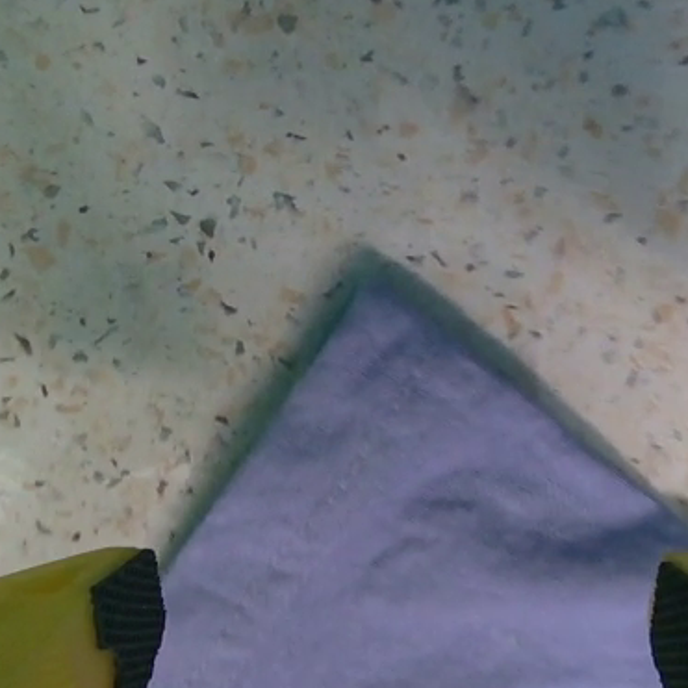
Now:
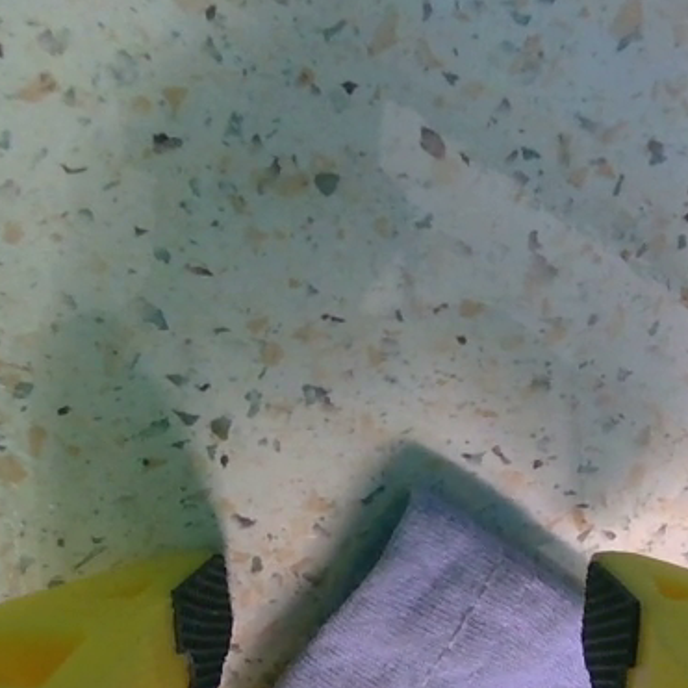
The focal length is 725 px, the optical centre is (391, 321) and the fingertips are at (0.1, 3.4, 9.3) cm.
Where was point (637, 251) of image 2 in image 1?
[545, 84]
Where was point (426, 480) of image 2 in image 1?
[376, 280]
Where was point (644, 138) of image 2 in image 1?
out of view
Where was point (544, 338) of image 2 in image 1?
[470, 157]
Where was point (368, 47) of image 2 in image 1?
out of view
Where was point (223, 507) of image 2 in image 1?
[211, 295]
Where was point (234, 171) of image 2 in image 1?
[213, 12]
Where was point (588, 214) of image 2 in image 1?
[502, 52]
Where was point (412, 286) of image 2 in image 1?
[359, 110]
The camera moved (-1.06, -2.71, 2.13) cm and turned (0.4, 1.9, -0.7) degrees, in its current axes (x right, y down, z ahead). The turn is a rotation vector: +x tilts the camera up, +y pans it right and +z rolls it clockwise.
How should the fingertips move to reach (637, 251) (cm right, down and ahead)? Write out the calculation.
In image 1: (545, 84)
Lens distortion: small
Without the rotation = (545, 84) rotated by (-0.4, -1.9, 0.7) degrees = (523, 93)
Parallax in y = 93 - 251 = -158 px
Pixels from centre = 93 - 321 = -228 px
Depth = (focal length * move down - pixels from centre * move ahead) / parallax = (725 * (-2.71) - (-228) * 2.13) / (-158) = (-1964.75 - (-485.64)) / (-158) = -1479.11 / (-158) = 9.4 cm
Right of the camera = (x - centre x) * depth / focal length = (637 - 391) * 9.4 / 725 = 3.2 cm
Down from the camera = (y - centre y) * depth / focal length = (251 - 321) * 9.4 / 725 = -0.9 cm
From the fingertips = (right, down, depth) - fingertips = (3.2, -0.9, 9.4) - (0.1, 3.4, 9.3) = (3.1, -4.3, 0.1) cm
Between the fingers? no
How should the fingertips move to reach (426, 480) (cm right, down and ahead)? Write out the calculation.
In image 1: (376, 280)
Lens distortion: small
Without the rotation = (376, 280) rotated by (-0.4, -1.9, 0.7) degrees = (352, 285)
Parallax in y = 285 - 480 = -195 px
Pixels from centre = 285 - 321 = -36 px
Depth = (focal length * move down - pixels from centre * move ahead) / parallax = (725 * (-2.71) - (-36) * 2.13) / (-195) = (-1964.75 - (-76.68)) / (-195) = -1888.07 / (-195) = 9.7 cm
Right of the camera = (x - centre x) * depth / focal length = (426 - 391) * 9.7 / 725 = 0.5 cm
Down from the camera = (y - centre y) * depth / focal length = (480 - 321) * 9.7 / 725 = 2.1 cm
From the fingertips = (right, down, depth) - fingertips = (0.5, 2.1, 9.7) - (0.1, 3.4, 9.3) = (0.4, -1.3, 0.4) cm
Between the fingers? maybe
